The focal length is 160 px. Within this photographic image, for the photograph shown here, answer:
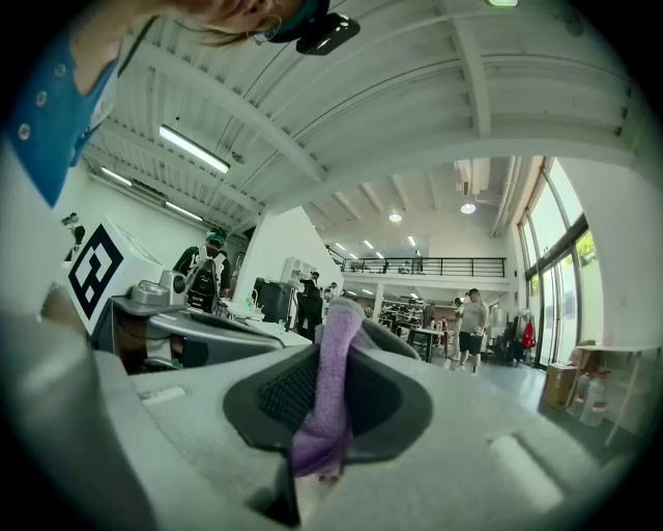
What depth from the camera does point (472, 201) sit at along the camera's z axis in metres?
4.602

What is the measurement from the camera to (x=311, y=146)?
1.675 meters

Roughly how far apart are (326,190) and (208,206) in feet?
12.607

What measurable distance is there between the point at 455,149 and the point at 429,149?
0.804 ft

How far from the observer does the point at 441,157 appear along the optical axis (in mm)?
1133

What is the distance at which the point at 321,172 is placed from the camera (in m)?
1.990

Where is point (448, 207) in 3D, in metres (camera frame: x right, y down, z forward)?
(5.141, -2.664, 5.860)

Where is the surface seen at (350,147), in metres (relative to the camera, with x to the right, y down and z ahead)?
(0.205, -1.424, 1.594)

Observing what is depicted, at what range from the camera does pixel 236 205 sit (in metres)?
3.510

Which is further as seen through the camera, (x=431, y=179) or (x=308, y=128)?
(x=431, y=179)

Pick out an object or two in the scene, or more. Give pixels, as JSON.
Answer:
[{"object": "cloth", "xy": [328, 398]}]

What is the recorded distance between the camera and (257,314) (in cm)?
212.8

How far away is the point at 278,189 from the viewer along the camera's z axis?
2.653 m

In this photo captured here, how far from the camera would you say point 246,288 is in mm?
2751

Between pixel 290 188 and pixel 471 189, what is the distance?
527.9cm

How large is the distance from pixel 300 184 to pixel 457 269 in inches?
257.96

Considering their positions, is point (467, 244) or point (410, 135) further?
point (467, 244)

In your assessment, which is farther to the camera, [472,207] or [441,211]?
[441,211]
